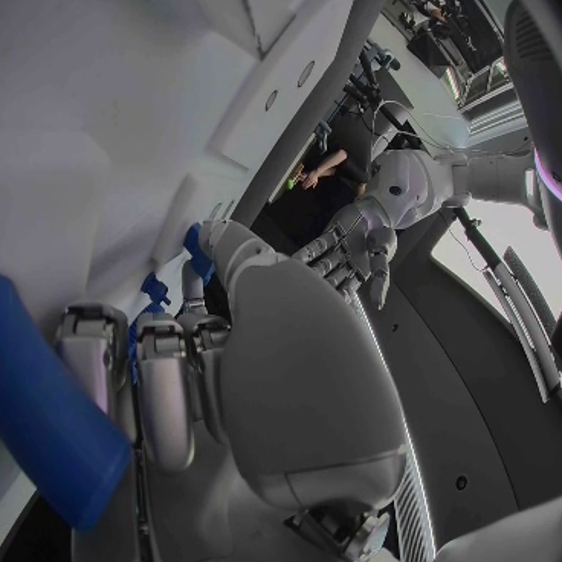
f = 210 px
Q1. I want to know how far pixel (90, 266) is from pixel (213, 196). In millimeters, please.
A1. approximately 89 mm

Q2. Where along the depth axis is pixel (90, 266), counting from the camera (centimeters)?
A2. approximately 5.8 cm

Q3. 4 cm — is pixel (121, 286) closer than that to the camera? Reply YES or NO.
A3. NO

